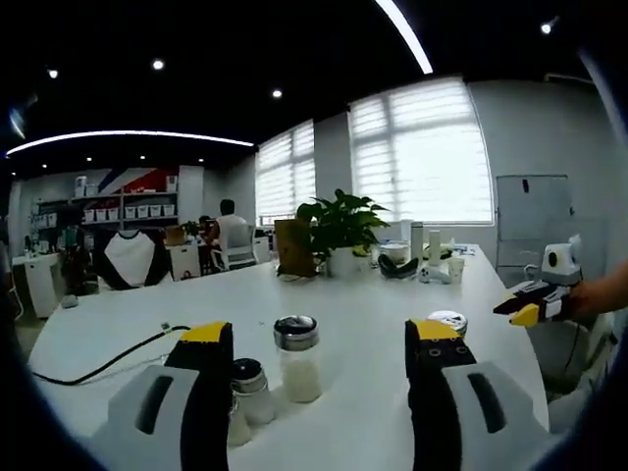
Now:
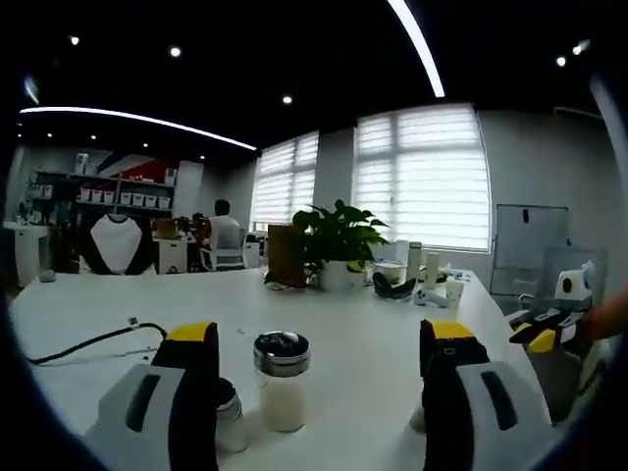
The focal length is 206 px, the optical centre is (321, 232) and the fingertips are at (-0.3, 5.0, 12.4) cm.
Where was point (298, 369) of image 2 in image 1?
[310, 343]
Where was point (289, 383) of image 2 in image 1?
[305, 359]
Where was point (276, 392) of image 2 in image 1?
[294, 368]
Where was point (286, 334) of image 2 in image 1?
[300, 317]
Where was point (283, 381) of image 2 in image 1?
[299, 357]
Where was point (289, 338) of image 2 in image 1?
[302, 320]
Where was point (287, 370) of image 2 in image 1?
[301, 345]
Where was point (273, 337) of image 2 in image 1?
[287, 320]
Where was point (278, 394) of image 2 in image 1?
[296, 370]
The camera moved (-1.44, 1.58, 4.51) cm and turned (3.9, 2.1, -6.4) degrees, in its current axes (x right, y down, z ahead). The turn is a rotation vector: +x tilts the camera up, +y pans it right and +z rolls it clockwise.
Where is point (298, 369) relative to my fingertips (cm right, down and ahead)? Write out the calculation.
In image 1: (310, 343)
Lens distortion: noticeable, but triangulation still works here
Without the rotation = (310, 343) rotated by (-3.9, -2.1, 6.4) degrees = (288, 360)
Disparity in x = 288 − 298 = -10 px
Pixels from centre = 288 − 321 = -33 px
Depth = (focal length × move right − pixels from centre × move ahead) / disparity = (206 × (-1.44) − (-33) × 4.51) / (-10) = (-296.64 − (-148.83)) / (-10) = -147.81 / (-10) = 14.8 cm
Right of the camera ≈ -1.9 cm
Down from the camera ≈ 11.8 cm
From the fingertips = (right, down, depth) − fingertips = (-1.9, 11.8, 14.8) − (-0.3, 5.0, 12.4) = (-1.6, 6.8, 2.4) cm
If I closed now, would that point be between the fingertips? no
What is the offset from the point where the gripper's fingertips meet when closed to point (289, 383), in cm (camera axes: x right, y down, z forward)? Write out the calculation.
In image 1: (305, 359)
Lens distortion: too large to triangulate
Estimated depth ≈ 14.9 cm
Right of the camera ≈ -2.8 cm
Down from the camera ≈ 13.7 cm
From the fingertips = (right, down, depth) − fingertips = (-2.8, 13.7, 14.9) − (-0.3, 5.0, 12.4) = (-2.5, 8.7, 2.5) cm
If I closed now, would that point be between the fingertips? no
